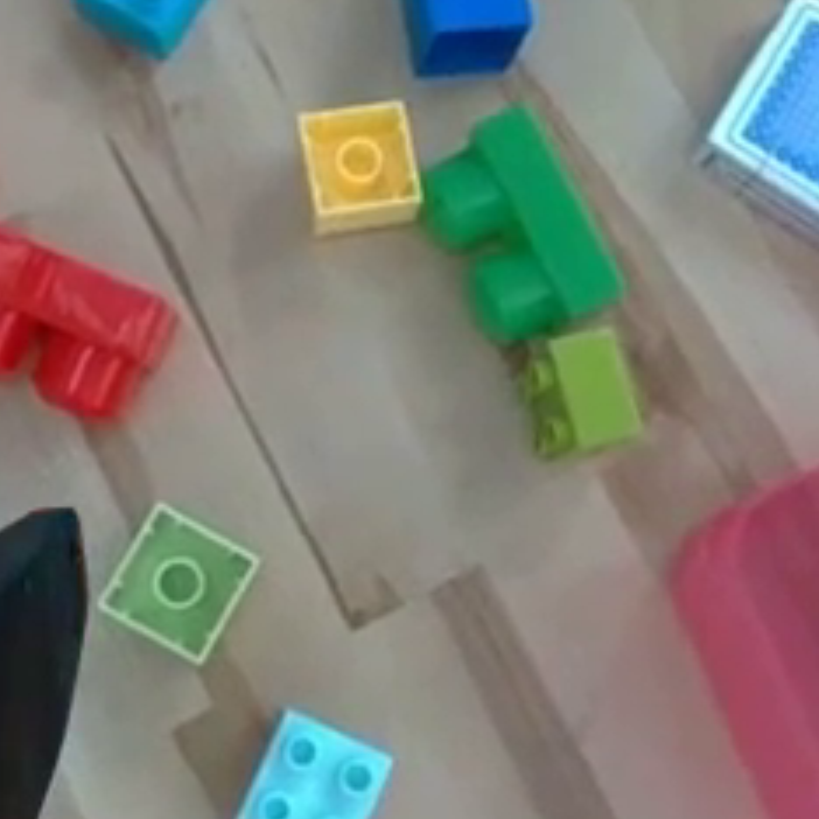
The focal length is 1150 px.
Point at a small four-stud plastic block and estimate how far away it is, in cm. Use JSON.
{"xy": [316, 785], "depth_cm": 30.1}
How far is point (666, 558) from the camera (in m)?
0.345
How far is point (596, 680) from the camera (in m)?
0.334
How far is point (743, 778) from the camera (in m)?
0.334
